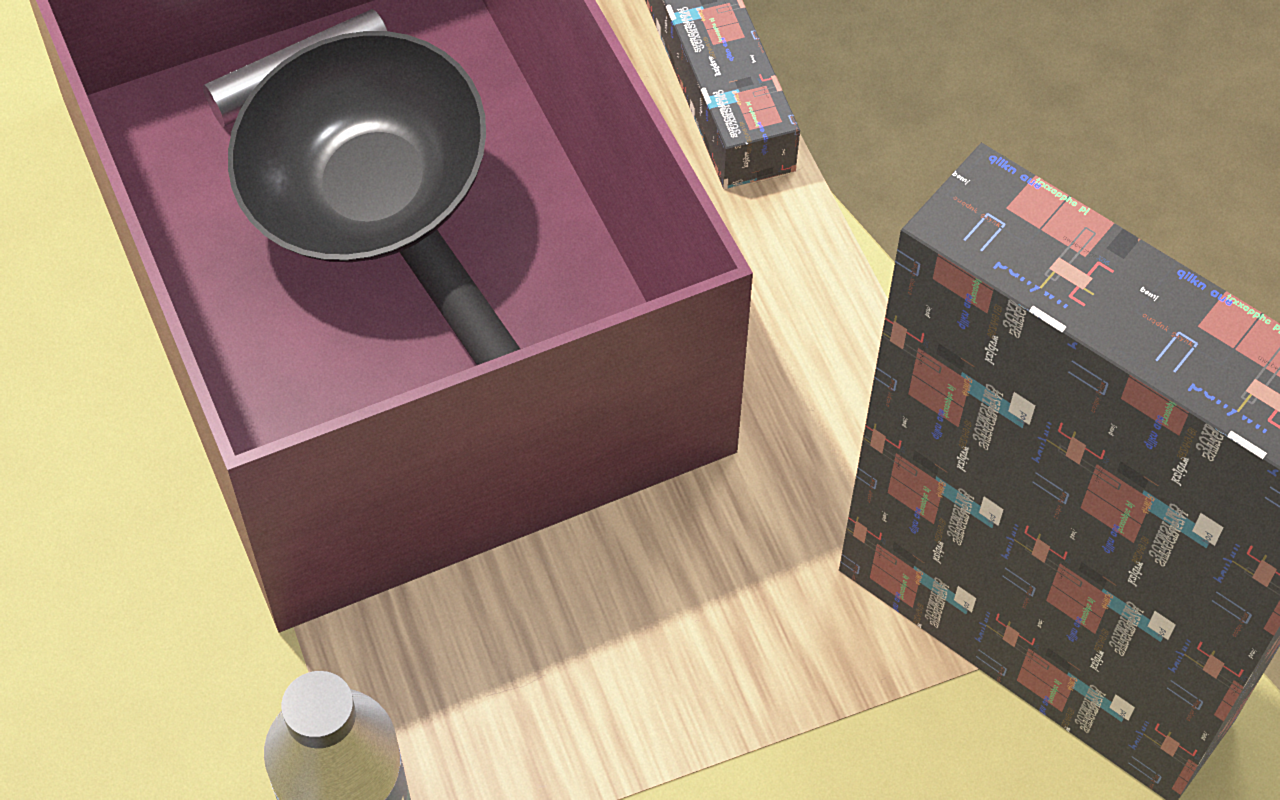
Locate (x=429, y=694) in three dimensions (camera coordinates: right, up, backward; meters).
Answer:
(-0.106, -0.148, -1.115)

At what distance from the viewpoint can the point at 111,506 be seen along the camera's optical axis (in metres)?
1.171

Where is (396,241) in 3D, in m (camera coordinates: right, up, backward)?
(-0.133, 0.087, -1.210)

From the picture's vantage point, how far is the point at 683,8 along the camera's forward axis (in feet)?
4.258

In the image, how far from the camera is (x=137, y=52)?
1297 mm

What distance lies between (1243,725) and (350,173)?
56.3 centimetres

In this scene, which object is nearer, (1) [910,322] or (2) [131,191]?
(1) [910,322]

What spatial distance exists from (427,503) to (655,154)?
20.8 centimetres

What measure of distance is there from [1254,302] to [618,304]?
1255 mm

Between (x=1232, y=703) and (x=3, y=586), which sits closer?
(x=1232, y=703)

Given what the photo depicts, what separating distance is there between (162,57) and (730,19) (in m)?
0.336

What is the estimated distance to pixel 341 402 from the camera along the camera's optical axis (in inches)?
47.24

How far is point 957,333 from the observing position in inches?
36.13

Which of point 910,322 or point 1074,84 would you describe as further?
point 1074,84

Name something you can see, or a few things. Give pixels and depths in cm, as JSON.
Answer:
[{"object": "bowl", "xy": [357, 146], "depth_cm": 124.9}]

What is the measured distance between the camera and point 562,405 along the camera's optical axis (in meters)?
1.068

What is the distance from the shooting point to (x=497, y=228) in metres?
1.260

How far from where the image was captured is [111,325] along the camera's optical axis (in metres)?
1.230
